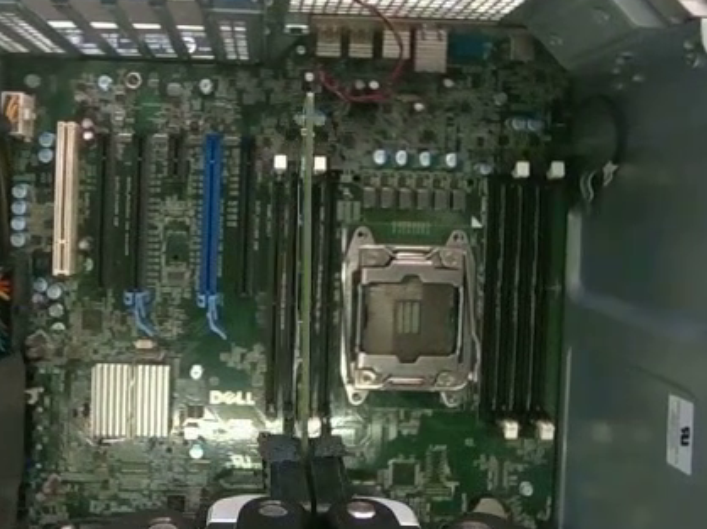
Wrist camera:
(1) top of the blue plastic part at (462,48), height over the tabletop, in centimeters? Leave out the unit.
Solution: 2.4
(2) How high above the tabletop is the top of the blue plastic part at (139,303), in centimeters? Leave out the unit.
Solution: 1.6
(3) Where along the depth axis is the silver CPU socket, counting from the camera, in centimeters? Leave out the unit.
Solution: 38.6
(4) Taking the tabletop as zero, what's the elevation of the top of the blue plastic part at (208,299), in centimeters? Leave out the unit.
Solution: 1.6
